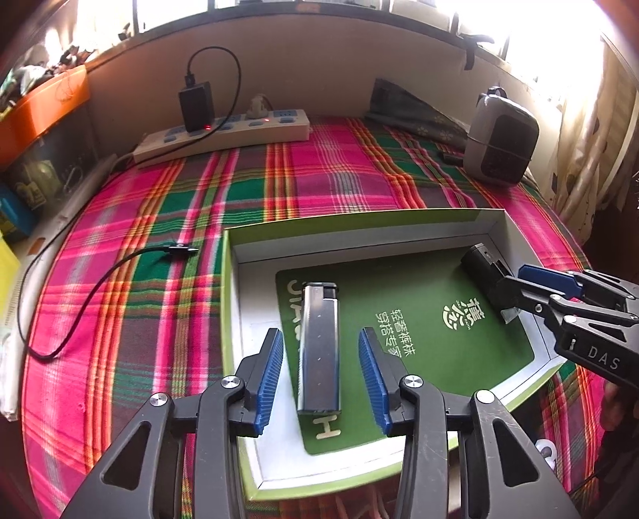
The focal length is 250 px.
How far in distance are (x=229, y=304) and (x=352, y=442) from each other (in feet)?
0.324

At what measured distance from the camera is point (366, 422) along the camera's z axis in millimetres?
113

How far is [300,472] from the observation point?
9.5cm

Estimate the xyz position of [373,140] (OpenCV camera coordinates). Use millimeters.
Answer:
(79, -191, 317)

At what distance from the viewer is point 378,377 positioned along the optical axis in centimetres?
8.2

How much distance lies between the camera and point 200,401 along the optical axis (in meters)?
0.066

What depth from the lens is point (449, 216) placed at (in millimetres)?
174

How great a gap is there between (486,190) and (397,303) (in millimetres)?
249

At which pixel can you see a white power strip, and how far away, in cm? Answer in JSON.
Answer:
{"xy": [224, 136], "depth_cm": 26.6}

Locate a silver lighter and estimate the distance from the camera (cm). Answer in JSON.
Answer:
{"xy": [320, 347], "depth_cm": 12.9}

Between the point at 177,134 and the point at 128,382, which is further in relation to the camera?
the point at 177,134

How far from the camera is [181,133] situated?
0.267m

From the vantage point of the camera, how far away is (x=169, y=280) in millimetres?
159

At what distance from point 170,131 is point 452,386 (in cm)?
44.4

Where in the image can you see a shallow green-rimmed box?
(236, 288)

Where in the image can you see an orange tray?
(44,108)

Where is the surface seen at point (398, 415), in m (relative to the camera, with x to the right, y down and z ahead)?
(0.026, 0.046, 0.067)

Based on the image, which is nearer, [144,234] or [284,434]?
[284,434]

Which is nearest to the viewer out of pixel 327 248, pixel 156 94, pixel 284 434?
pixel 284 434

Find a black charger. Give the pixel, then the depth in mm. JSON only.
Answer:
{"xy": [196, 106], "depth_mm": 240}

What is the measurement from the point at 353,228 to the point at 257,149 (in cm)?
19.8

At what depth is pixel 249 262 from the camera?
16.8cm
